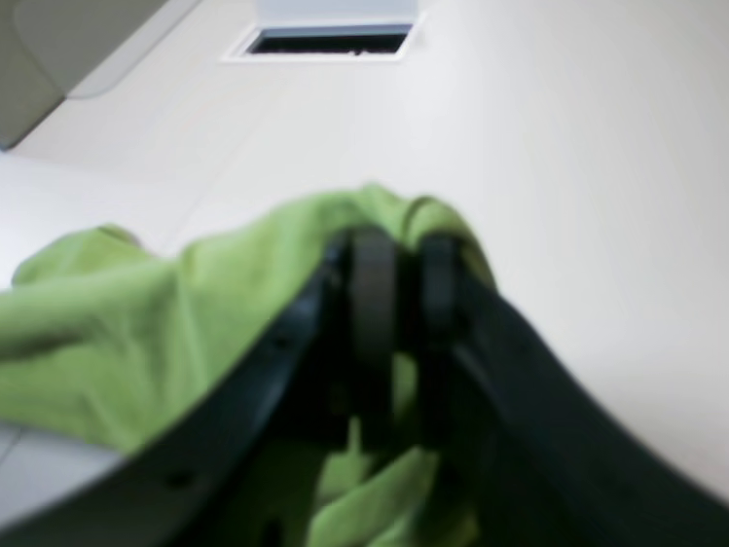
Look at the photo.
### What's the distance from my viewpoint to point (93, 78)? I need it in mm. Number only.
677

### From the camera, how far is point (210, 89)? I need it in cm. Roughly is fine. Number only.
59

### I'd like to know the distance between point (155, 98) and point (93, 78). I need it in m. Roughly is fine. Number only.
0.13

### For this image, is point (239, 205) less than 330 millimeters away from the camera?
no

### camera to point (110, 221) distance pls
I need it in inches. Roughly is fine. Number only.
20

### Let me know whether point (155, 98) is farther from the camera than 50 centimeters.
yes

